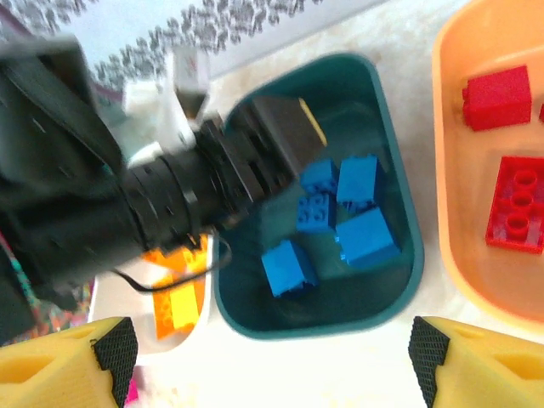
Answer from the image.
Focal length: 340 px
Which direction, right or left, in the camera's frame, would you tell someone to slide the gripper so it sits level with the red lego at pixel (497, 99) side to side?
right
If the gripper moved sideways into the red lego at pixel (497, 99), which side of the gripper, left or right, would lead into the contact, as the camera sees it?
right
